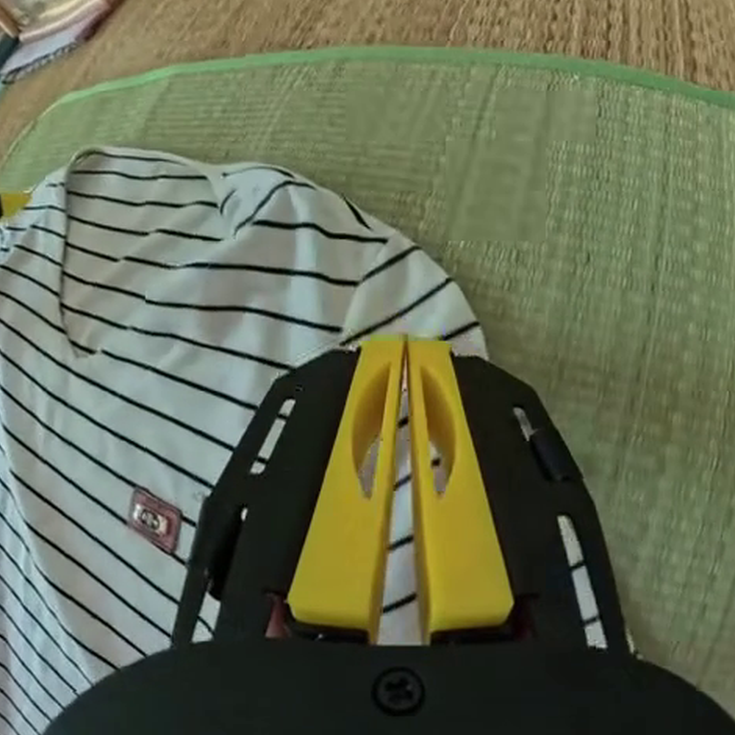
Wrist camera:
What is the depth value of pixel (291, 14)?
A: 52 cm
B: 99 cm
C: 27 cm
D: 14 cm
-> C: 27 cm
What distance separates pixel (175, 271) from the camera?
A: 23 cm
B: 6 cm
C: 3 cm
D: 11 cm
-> A: 23 cm
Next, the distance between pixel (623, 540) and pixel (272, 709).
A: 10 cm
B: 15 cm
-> B: 15 cm
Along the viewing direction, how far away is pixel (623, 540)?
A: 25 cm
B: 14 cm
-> B: 14 cm
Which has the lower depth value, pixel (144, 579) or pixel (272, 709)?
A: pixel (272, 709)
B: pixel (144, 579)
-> A: pixel (272, 709)
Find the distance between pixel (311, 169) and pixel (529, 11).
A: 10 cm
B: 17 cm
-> B: 17 cm
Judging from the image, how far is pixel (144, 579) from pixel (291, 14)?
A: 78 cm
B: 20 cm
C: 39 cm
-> C: 39 cm
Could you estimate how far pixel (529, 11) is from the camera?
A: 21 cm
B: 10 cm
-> A: 21 cm
